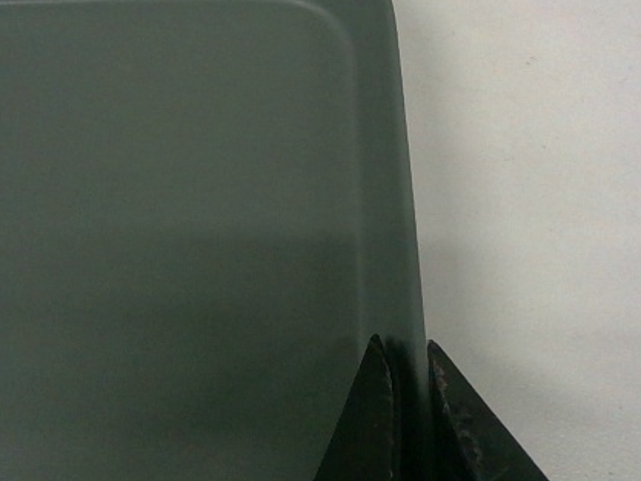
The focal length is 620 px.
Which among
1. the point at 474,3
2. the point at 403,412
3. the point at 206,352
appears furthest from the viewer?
the point at 474,3

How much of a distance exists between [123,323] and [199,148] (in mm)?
39

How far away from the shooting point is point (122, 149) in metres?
0.13

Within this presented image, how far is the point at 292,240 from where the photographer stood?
11.8 centimetres

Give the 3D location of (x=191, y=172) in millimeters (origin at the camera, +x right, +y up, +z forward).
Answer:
(-26, 14, 126)

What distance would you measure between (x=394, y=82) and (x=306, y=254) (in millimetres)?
39

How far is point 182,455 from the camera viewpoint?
100 mm

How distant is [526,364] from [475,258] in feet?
0.07

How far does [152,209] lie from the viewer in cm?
12.3

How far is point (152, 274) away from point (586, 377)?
0.267 feet

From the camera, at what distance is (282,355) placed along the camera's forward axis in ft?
0.36

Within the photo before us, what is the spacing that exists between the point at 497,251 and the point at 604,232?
23 millimetres

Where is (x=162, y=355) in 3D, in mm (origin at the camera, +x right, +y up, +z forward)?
(-28, -20, 110)

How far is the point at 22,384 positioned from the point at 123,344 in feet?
0.06

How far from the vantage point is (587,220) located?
0.12 meters

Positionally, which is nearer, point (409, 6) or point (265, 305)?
point (265, 305)

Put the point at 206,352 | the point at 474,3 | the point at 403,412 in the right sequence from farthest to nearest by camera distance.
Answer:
the point at 474,3, the point at 206,352, the point at 403,412

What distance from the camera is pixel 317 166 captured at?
125 millimetres

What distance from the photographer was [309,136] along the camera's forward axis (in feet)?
0.42

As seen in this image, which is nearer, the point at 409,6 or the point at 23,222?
the point at 23,222

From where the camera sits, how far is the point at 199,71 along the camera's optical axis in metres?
0.14

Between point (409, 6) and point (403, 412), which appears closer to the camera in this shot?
point (403, 412)

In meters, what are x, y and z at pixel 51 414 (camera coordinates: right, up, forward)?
(-0.045, -0.029, 0.106)
